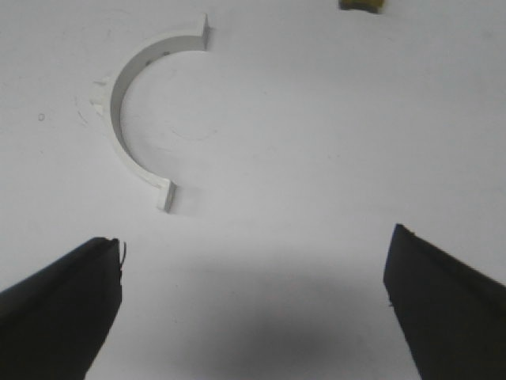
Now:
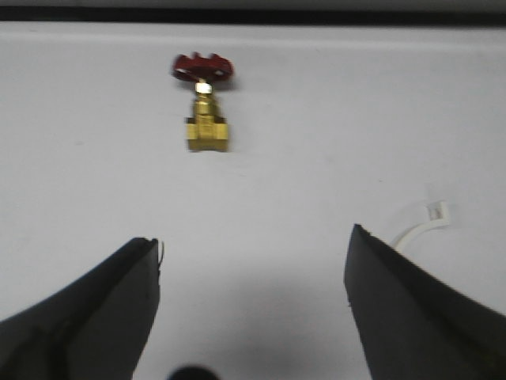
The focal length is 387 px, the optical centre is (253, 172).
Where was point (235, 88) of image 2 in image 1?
out of view
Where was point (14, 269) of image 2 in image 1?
[166, 97]
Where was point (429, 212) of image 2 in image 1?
out of view
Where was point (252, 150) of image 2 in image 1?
[407, 18]
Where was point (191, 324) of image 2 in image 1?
[330, 175]
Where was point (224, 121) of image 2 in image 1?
out of view
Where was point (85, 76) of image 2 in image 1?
out of view
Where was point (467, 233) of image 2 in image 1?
out of view
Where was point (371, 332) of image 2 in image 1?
on the gripper
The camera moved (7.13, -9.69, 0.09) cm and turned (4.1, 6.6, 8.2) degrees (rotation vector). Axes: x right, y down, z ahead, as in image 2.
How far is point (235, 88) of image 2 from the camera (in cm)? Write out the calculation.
In image 1: out of view, so can't triangulate
Depth by eye ~ 35.4 cm
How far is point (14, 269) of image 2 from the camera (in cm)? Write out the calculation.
In image 1: (166, 97)
Lens distortion: small
With the camera's turn undone = (166, 97) rotated by (-4.1, -6.6, -8.2) degrees = (111, 140)
Parallax in y = 140 - 269 = -129 px
Pixels from centre = 140 - 172 = -32 px
Depth = (focal length * move down - pixels from centre * move ahead) / parallax = (387 * (-9.69) - (-32) * 0.09) / (-129) = (-3750.03 - (-2.88)) / (-129) = -3747.15 / (-129) = 29.0 cm
